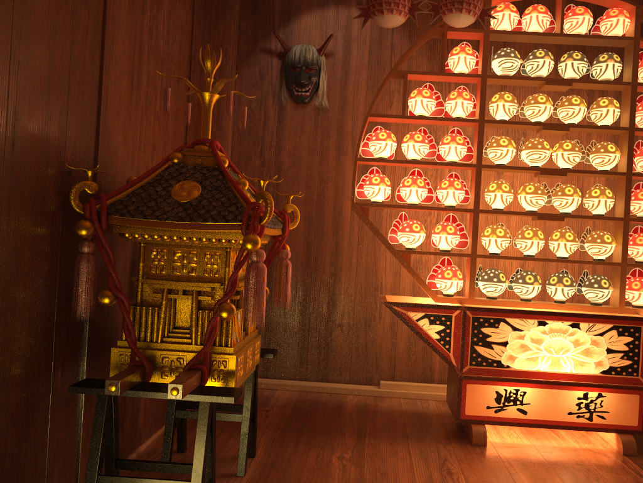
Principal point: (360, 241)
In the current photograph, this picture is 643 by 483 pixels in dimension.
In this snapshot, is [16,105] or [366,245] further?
[366,245]

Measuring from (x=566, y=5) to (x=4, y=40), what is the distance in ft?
10.0

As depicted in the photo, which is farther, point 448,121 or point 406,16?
point 448,121

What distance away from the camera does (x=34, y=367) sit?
1.49 metres

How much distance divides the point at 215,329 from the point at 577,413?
181 centimetres

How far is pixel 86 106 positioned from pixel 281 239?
30.7 inches

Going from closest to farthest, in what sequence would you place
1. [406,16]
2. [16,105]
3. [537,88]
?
1. [16,105]
2. [406,16]
3. [537,88]

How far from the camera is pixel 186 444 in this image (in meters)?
2.34

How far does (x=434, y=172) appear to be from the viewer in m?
3.35

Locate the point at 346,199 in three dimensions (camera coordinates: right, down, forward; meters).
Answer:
(-0.08, -0.25, 3.36)

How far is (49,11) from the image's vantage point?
4.83 ft

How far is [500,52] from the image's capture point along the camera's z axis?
273 cm

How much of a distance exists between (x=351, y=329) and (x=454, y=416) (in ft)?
3.01

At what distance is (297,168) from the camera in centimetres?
337

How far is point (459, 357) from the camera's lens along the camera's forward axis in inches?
102

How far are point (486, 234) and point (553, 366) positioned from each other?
0.69m

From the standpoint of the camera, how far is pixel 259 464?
2174 millimetres

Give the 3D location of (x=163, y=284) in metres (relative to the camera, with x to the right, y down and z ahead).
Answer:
(-0.60, 0.13, 1.70)

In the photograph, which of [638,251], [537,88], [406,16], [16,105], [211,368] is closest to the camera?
[16,105]

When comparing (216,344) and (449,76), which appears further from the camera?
(449,76)

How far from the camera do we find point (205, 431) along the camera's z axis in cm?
152

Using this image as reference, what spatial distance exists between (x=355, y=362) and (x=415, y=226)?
1.06 meters

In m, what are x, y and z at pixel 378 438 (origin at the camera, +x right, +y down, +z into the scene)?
(0.09, 0.90, 2.54)
